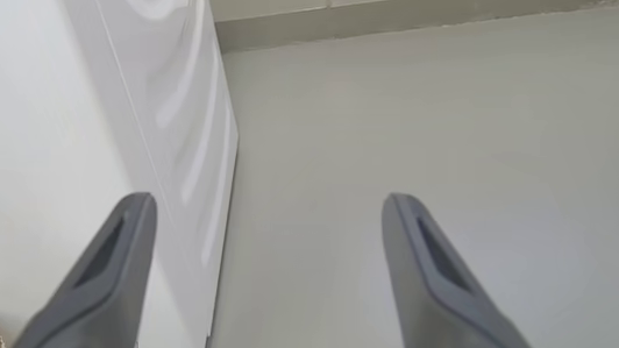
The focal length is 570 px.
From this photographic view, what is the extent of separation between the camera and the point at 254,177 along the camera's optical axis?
800mm

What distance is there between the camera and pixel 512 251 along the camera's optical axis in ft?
2.094

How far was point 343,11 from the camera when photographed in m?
1.059

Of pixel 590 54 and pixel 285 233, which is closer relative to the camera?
pixel 285 233

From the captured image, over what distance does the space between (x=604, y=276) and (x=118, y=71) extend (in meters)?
0.502

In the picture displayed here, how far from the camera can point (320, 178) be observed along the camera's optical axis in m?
0.778

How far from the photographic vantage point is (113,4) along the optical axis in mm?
403

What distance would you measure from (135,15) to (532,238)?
0.475 m

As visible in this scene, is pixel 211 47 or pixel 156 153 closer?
pixel 156 153

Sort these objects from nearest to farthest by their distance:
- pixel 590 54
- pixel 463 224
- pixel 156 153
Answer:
pixel 156 153 → pixel 463 224 → pixel 590 54

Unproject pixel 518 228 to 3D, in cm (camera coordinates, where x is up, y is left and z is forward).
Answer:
(-5.9, -22.9, 66.1)

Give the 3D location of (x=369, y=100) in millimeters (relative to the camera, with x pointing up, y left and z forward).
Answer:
(119, -96, 920)

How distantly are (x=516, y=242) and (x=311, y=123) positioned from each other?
359mm

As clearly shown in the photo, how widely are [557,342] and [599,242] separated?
13.9 cm

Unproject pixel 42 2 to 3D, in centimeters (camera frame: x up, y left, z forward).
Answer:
(10.4, 16.2, 32.2)

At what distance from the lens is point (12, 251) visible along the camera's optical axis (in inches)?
17.70

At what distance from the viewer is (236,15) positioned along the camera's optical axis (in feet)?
3.500

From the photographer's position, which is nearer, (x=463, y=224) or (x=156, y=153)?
(x=156, y=153)

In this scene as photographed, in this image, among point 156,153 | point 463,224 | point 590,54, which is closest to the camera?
point 156,153

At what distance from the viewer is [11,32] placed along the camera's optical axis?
1.095 feet

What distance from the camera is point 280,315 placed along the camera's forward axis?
0.610 metres

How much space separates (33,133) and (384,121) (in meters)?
0.578

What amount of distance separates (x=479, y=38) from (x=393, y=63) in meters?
0.163
